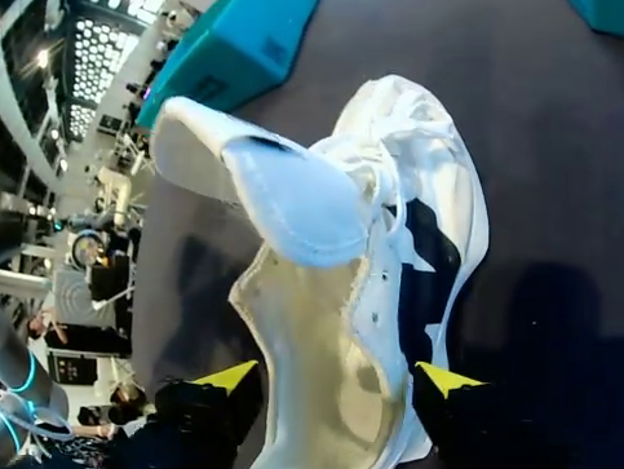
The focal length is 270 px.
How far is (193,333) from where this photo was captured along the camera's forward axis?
38.4cm

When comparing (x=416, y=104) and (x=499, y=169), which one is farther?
(x=499, y=169)

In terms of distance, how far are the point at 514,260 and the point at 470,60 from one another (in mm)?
188

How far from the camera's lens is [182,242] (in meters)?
0.465

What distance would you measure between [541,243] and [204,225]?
0.426 meters

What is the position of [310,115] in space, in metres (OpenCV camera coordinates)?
(-0.004, -0.141, 0.300)

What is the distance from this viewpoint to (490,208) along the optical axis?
158 mm

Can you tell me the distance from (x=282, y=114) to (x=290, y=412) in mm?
337

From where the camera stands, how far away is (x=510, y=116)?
0.155 m

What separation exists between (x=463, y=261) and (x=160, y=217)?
2.143ft

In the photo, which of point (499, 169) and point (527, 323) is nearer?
point (527, 323)

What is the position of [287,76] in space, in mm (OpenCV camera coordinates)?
(-41, -237, 359)

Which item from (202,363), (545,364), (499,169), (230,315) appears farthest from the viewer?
(202,363)

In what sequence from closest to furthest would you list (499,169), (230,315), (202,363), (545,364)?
(545,364) < (499,169) < (230,315) < (202,363)

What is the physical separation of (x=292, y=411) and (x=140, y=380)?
0.754 m

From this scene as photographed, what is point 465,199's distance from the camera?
13.5 centimetres

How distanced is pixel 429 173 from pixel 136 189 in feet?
12.289

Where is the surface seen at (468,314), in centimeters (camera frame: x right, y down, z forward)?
(10.3, 5.1, 15.3)

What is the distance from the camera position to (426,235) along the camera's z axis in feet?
0.414

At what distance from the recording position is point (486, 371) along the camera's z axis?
134mm

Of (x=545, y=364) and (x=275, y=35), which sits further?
(x=275, y=35)

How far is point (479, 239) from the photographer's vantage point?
0.467ft

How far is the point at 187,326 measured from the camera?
40.1cm
